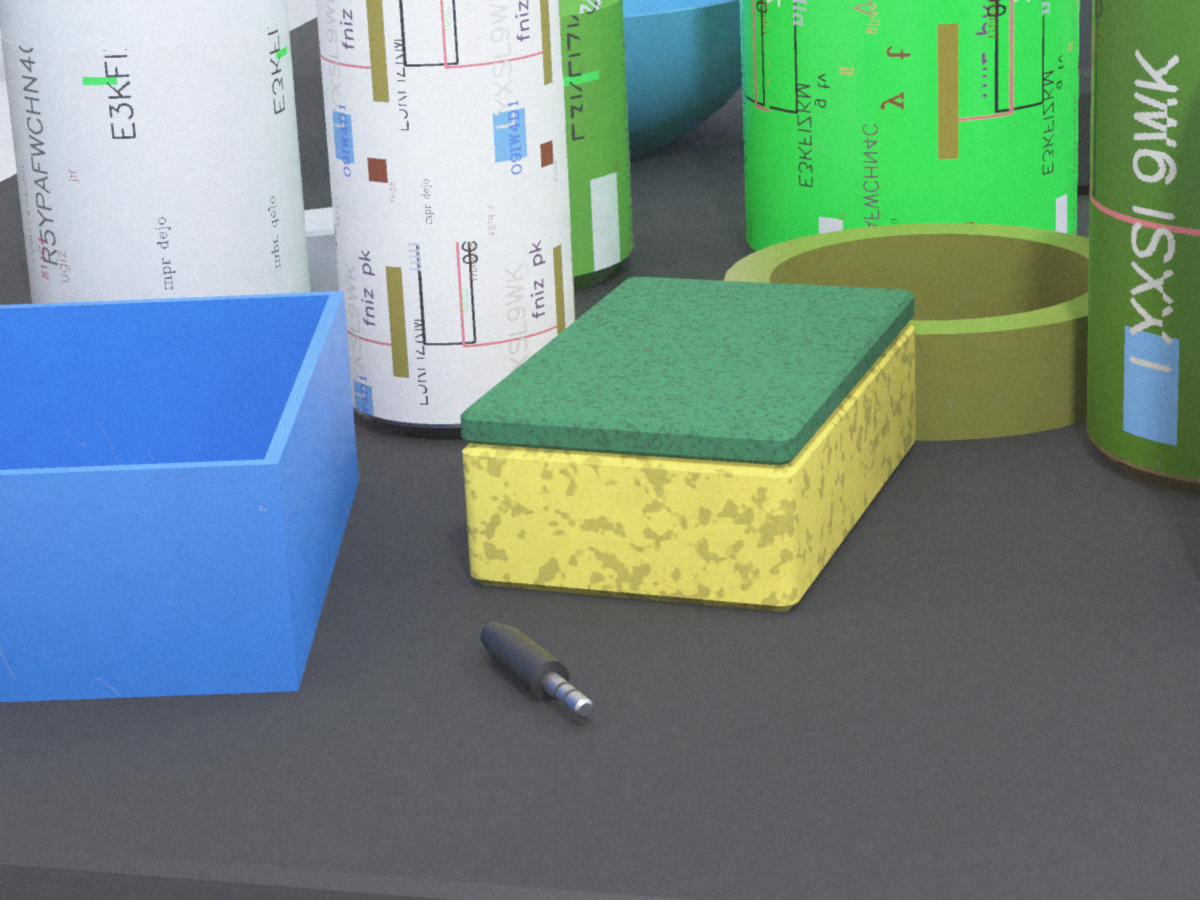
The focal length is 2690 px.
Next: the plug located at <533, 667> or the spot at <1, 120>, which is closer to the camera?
plug located at <533, 667>
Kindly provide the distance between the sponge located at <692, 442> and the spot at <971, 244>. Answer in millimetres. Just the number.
189
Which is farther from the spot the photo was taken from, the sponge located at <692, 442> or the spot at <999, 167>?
spot at <999, 167>
